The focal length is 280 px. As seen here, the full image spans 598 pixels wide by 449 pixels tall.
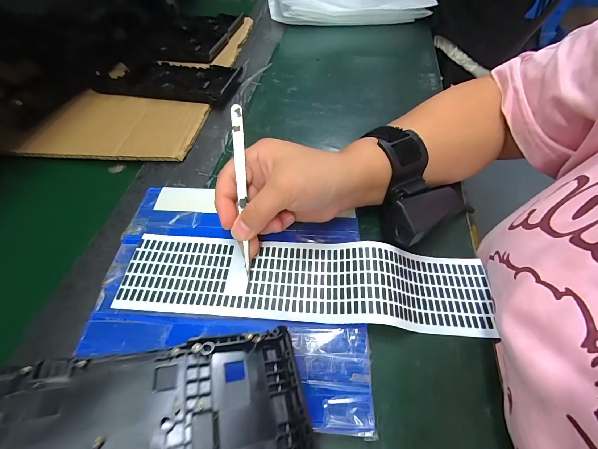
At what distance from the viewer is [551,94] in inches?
8.46

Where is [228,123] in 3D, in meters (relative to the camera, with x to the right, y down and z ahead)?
(-0.089, -0.127, 0.354)

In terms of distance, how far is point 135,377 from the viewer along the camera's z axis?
130 mm

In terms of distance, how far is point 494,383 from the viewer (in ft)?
0.633

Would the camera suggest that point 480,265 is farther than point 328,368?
Yes

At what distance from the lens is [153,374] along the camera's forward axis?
13.2 centimetres

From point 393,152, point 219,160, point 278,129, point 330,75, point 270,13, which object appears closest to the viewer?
point 393,152

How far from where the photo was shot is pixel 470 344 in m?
0.206

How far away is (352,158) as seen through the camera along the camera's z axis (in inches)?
8.69

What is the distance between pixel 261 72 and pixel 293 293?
0.350 meters

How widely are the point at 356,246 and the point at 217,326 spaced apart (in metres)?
0.123

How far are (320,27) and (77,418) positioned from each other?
61.2 cm

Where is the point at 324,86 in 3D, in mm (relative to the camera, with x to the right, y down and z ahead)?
(36, -197, 401)

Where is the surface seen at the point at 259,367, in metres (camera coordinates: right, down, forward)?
(-0.020, 0.073, 0.145)

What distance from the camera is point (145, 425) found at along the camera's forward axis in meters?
0.118

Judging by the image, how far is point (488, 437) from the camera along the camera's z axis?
17.6cm

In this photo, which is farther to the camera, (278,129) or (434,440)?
(278,129)

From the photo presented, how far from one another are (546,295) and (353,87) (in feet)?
1.112

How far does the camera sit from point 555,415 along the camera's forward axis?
0.428ft

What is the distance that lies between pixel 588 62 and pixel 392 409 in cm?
27.4

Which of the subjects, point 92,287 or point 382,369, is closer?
point 382,369

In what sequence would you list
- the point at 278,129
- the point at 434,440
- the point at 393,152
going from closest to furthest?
the point at 434,440 < the point at 393,152 < the point at 278,129

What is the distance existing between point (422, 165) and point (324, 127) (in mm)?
156
